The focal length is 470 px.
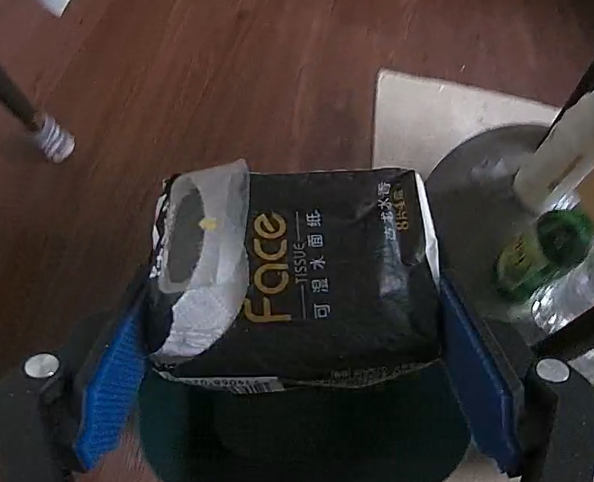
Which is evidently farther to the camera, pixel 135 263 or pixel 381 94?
pixel 381 94

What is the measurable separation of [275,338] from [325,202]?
36 mm

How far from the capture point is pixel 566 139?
425 millimetres

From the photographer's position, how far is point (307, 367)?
100 millimetres

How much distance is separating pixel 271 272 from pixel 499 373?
5.4cm

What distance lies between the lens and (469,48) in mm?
833

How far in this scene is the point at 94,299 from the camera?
580mm

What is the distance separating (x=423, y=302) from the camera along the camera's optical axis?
0.107 metres

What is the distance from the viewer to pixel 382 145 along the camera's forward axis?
714 mm

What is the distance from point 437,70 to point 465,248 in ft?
1.457

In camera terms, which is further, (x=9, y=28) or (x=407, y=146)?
(x=9, y=28)

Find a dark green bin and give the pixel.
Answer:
[300, 456]

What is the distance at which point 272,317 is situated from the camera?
0.102m

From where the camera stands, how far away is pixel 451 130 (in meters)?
0.738

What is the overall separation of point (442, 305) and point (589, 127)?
16.25 inches

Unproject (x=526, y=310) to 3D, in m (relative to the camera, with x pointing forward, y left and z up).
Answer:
(0.471, -0.252, -0.086)

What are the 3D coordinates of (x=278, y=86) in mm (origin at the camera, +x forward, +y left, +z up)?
(752, 32, 258)

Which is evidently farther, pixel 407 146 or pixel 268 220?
pixel 407 146
